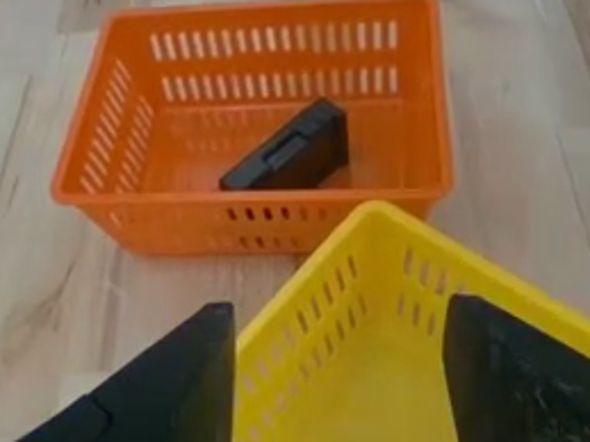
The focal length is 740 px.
[INFO] distance between the surface at (265, 55) and the surface at (137, 310): 134 mm
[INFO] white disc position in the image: no white disc in view
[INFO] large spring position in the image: not in this picture
[INFO] estimated depth of the orange tray near (135, 67): 354 mm
